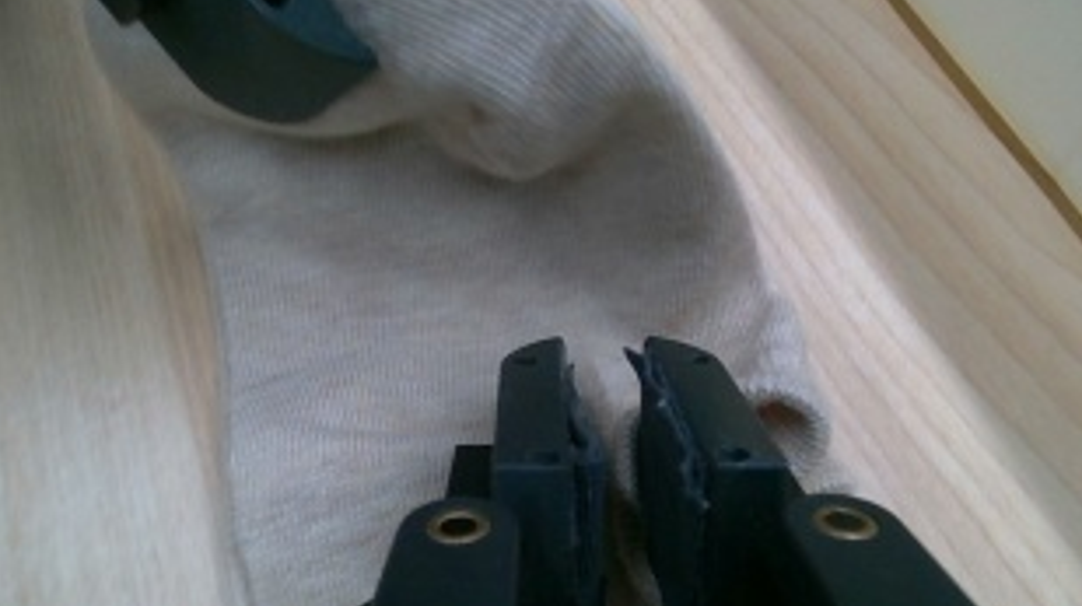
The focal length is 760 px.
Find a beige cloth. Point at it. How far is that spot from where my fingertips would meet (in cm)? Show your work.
Where the fingertips would meet: at (598, 394), depth ≈ 11.2 cm
Beige cloth: at (495, 211), depth ≈ 10.6 cm
Forward = object depth - fingertip depth = 10.6 - 11.2 = -0.6 cm
Right of the fingertips ≈ -1.5 cm
Down from the fingertips ≈ -2.6 cm
Straight-line distance = sqrt(forward^2 + right^2 + down^2) = sqrt((-0.6)^2 + (-1.5)^2 + (-2.6)^2) = 3.1 cm
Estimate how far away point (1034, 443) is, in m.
0.125
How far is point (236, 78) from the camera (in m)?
0.070
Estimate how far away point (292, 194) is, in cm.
10.6
